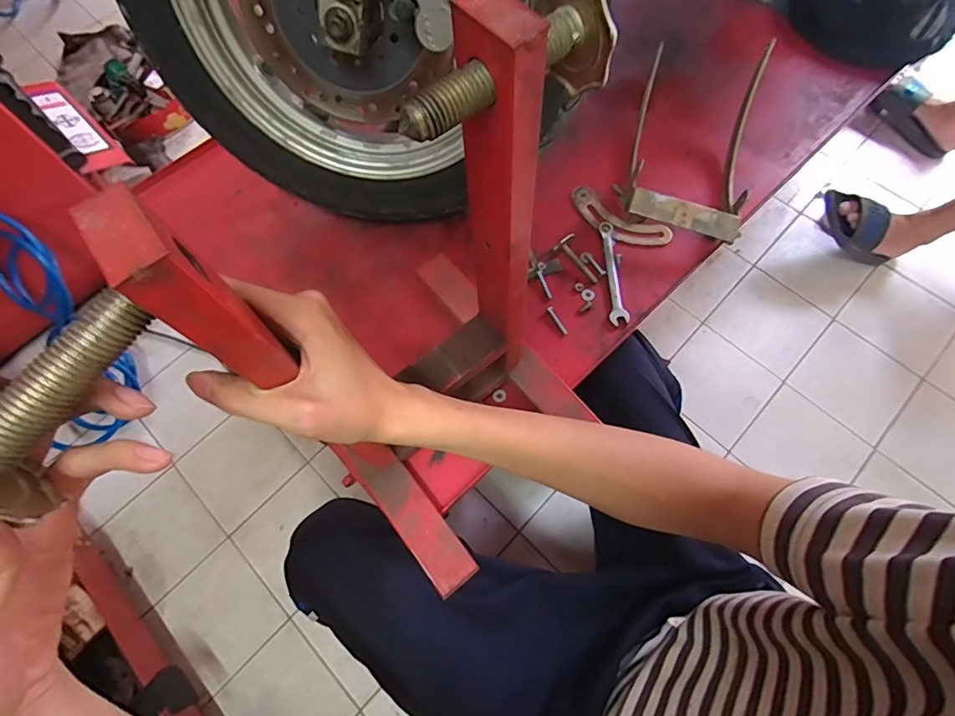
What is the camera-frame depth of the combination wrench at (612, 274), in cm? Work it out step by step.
Opposite edges: (607, 221), (619, 326)
Real size parallel to the image plane ≈ 12.3 cm
Size in the image = sqrt((619 - 607)^2 + (326 - 221)^2) = 106 px
Focal length ≈ 490 px
Distance from the camera = focal length * real size / size in the image = 490 * 12.3 / 106 = 56.9 cm
